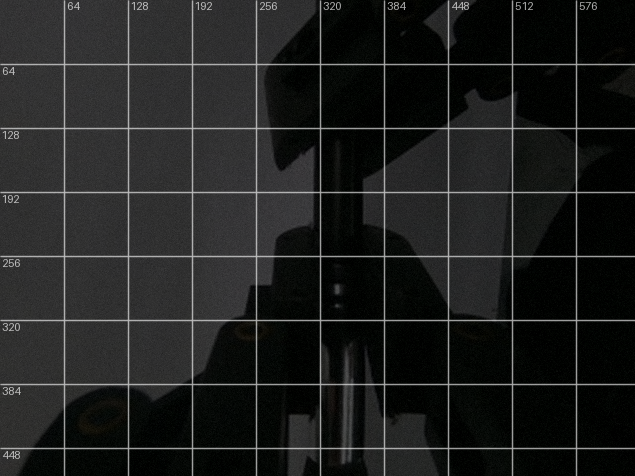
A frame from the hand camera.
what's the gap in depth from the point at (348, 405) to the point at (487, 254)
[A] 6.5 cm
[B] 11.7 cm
[B] 11.7 cm
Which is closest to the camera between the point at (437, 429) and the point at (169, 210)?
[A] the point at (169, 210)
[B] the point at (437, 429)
[B] the point at (437, 429)
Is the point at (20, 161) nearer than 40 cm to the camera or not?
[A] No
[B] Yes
[B] Yes
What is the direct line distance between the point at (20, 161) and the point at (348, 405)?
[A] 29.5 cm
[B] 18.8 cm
[B] 18.8 cm
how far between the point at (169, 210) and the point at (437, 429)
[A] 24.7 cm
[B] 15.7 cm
[B] 15.7 cm
